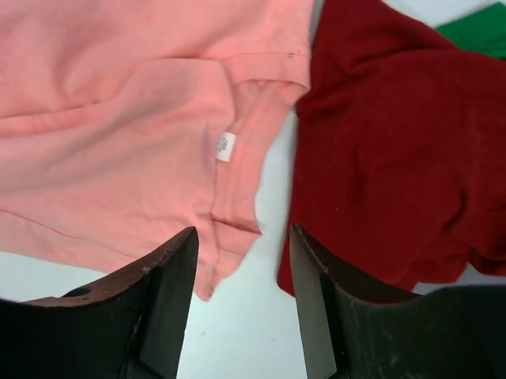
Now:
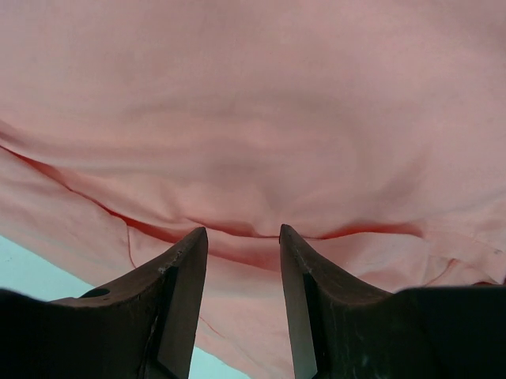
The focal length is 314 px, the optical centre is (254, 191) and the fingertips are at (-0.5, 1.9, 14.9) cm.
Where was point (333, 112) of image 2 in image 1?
out of view
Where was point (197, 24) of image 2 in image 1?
out of view
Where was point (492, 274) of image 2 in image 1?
[296, 79]
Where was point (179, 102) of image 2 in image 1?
out of view
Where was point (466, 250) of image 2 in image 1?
[266, 66]
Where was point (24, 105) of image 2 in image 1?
out of view
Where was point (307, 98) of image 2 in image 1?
out of view
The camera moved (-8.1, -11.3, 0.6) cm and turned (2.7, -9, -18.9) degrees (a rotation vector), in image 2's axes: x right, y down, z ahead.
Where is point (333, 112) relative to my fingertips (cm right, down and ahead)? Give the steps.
Match in image 1: out of view, so can't triangulate
Estimated depth ≈ 18.5 cm
Right of the camera = (x − centre x) × depth ÷ focal length = (333 − 254) × 18.5 ÷ 314 = 4.7 cm
Down from the camera = (y − centre y) × depth ÷ focal length = (112 − 191) × 18.5 ÷ 314 = -4.7 cm
From the fingertips = (right, down, depth) − fingertips = (4.7, -4.7, 18.5) − (-0.5, 1.9, 14.9) = (5.2, -6.6, 3.6) cm
Would closing now pinch that exact spot? no
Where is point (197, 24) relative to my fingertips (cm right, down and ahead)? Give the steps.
Match in image 1: out of view, so can't triangulate
Estimated depth ≈ 16.7 cm
Right of the camera = (x − centre x) × depth ÷ focal length = (197 − 254) × 16.7 ÷ 314 = -3.0 cm
Down from the camera = (y − centre y) × depth ÷ focal length = (24 − 191) × 16.7 ÷ 314 = -8.9 cm
From the fingertips = (right, down, depth) − fingertips = (-3.0, -8.9, 16.7) − (-0.5, 1.9, 14.9) = (-2.5, -10.8, 1.8) cm
Would closing now pinch that exact spot? no
